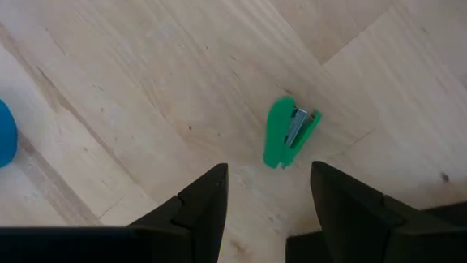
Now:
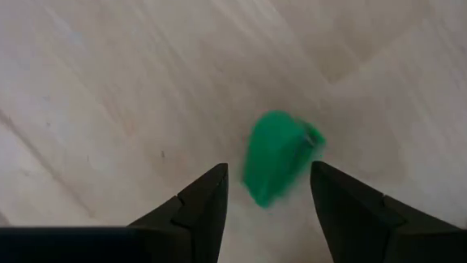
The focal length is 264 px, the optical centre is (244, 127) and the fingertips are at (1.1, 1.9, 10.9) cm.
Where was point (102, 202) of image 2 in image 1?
[145, 171]
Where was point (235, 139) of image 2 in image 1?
[248, 114]
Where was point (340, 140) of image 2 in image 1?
[333, 111]
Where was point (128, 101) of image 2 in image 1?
[163, 89]
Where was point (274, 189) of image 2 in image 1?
[283, 160]
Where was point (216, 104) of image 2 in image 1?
[233, 86]
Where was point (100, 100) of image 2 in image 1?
[141, 88]
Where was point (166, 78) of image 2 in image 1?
[193, 69]
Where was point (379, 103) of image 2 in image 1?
[361, 77]
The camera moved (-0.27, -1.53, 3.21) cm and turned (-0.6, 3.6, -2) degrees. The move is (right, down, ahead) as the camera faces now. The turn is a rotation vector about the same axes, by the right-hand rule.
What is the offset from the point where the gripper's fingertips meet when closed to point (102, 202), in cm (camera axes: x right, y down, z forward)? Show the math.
Match in image 1: (145, 171)
Lens distortion: small
With the camera's turn undone = (145, 171) rotated by (0.6, -3.6, 2) degrees = (124, 165)
Shift in y = 165 - 202 = -37 px
Pixels from centre = 165 - 127 = 38 px
Depth = (focal length * move down - pixels from centre * move ahead) / shift = (264 * (-1.53) - 38 * 3.21) / (-37) = (-403.92 - 121.98) / (-37) = -525.9 / (-37) = 14.2 cm
Right of the camera = (x - centre x) * depth / focal length = (102 - 244) * 14.2 / 264 = -7.6 cm
Down from the camera = (y - centre y) * depth / focal length = (202 - 127) * 14.2 / 264 = 4.0 cm
Offset = (right, down, depth) - fingertips = (-7.6, 4.0, 14.2) - (1.1, 1.9, 10.9) = (-8.7, 2.1, 3.3) cm
Between the fingers? no
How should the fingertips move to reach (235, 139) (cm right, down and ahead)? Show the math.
Match in image 1: (248, 114)
Lens distortion: small
With the camera's turn undone = (248, 114) rotated by (0.6, -3.6, 2) degrees = (232, 111)
Shift in y = 111 - 139 = -28 px
Pixels from centre = 111 - 127 = -16 px
Depth = (focal length * move down - pixels from centre * move ahead) / shift = (264 * (-1.53) - (-16) * 3.21) / (-28) = (-403.92 - (-51.36)) / (-28) = -352.56 / (-28) = 12.6 cm
Right of the camera = (x - centre x) * depth / focal length = (235 - 244) * 12.6 / 264 = -0.4 cm
Down from the camera = (y - centre y) * depth / focal length = (139 - 127) * 12.6 / 264 = 0.6 cm
Offset = (right, down, depth) - fingertips = (-0.4, 0.6, 12.6) - (1.1, 1.9, 10.9) = (-1.5, -1.3, 1.7) cm
Between the fingers? no
